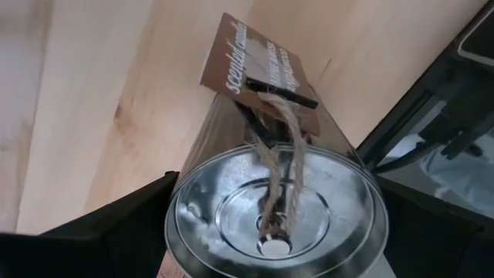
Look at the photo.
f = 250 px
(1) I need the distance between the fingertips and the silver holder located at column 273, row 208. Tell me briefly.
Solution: Close to 2.9 cm.
